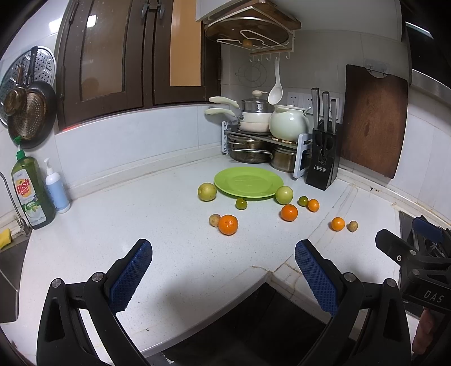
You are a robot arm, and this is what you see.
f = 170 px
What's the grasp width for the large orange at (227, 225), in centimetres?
Best guess: 3.9 centimetres.
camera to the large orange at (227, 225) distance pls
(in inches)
Its depth is about 13.3 inches.
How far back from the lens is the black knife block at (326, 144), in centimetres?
Around 45.2 centimetres.
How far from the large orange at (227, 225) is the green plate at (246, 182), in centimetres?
The distance is about 25.4 centimetres.
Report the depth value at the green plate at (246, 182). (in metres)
0.563 metres or so.
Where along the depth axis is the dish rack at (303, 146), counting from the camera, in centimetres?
It's 53.0 centimetres away.
